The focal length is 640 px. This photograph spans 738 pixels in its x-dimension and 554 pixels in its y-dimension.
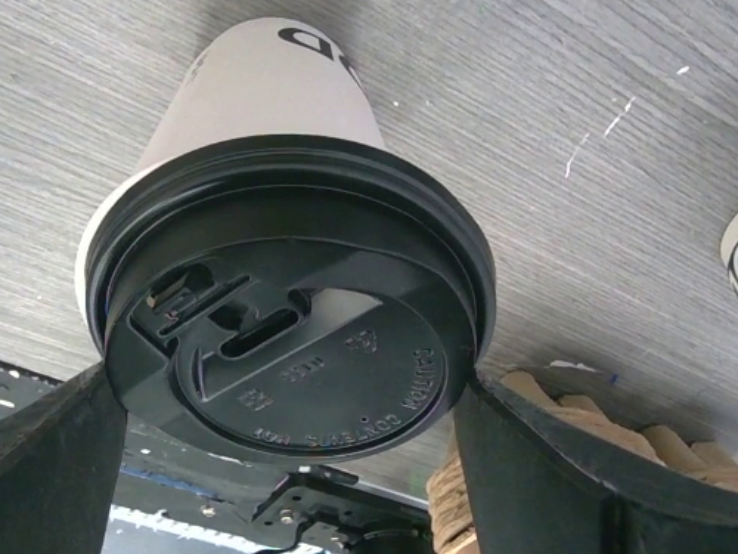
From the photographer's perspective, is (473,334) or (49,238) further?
(49,238)

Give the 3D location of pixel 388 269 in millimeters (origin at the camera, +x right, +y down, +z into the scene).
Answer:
(3, -1, 117)

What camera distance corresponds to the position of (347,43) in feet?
0.737

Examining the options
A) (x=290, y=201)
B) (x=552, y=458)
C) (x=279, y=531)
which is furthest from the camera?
(x=279, y=531)

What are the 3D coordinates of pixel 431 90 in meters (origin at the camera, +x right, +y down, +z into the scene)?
(0.022, -0.068, 0.240)

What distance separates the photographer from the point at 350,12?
218mm

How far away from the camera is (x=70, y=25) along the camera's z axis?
21.1cm

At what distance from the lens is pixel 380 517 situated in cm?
44.0

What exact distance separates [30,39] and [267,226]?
16.1 cm

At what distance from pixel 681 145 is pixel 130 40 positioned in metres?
0.213

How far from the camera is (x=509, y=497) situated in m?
0.111

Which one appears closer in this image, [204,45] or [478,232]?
[478,232]

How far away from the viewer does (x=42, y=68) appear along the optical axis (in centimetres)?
21.9

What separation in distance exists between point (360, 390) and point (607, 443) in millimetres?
53

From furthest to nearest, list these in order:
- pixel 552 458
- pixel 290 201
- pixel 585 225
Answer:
pixel 585 225, pixel 290 201, pixel 552 458

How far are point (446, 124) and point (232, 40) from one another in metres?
0.089

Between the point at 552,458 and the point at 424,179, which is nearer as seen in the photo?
the point at 552,458

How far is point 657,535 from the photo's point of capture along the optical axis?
0.218ft

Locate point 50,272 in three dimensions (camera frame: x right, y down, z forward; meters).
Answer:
(-0.148, -0.002, 0.283)

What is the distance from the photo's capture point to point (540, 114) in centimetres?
25.1

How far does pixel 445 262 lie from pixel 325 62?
92mm

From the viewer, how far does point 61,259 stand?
27.8 cm

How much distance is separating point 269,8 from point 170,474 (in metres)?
0.304
